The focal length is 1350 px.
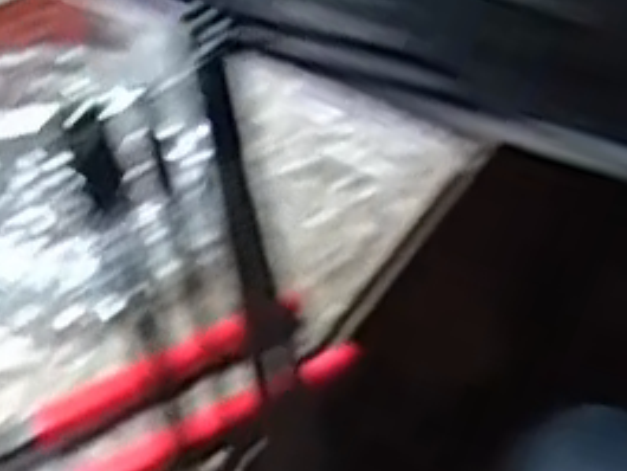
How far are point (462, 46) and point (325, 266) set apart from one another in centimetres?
13.1

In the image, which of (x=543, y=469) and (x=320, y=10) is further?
(x=543, y=469)

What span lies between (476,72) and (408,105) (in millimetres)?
32

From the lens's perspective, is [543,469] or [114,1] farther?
[543,469]

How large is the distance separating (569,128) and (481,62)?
0.048 m

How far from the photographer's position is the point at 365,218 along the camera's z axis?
531 mm

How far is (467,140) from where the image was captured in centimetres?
55.7

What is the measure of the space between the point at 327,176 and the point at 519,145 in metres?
0.079

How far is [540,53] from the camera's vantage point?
57.5cm

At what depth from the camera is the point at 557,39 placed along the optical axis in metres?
0.574

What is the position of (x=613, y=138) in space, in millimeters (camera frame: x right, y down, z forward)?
(118, -38, 558)

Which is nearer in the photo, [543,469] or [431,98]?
[431,98]

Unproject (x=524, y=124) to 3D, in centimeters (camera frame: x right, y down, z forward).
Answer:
(8.4, -4.4, 56.5)

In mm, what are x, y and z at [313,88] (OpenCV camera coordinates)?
(0, -61, 579)

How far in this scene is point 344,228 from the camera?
1.727ft

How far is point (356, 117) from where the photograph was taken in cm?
56.9

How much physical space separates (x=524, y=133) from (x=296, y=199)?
0.099m

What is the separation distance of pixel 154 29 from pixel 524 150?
6.21 inches

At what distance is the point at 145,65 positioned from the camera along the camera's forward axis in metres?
0.557

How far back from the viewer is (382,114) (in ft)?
1.876

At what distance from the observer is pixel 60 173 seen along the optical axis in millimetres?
511
